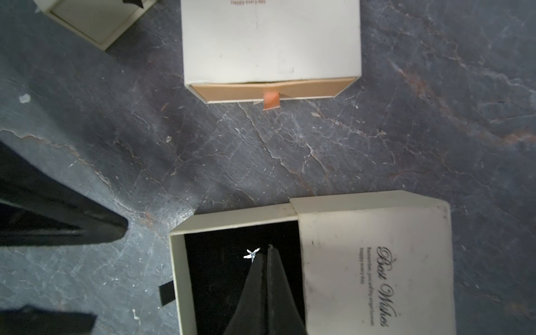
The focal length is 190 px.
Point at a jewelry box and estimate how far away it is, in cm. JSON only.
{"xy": [377, 261], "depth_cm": 9.8}
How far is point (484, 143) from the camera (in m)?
0.132
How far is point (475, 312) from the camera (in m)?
0.135
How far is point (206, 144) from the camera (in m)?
0.133
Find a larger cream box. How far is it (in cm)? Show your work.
Position in the image: (269, 43)
Edge pixels: (182, 55), (361, 55)
Apparent size = 361 - 182 = 179 px
Actual size: about 9.2 cm
Distance from the camera = focal length * actual size / apparent size = 190 * 9.2 / 179 = 9.8 cm
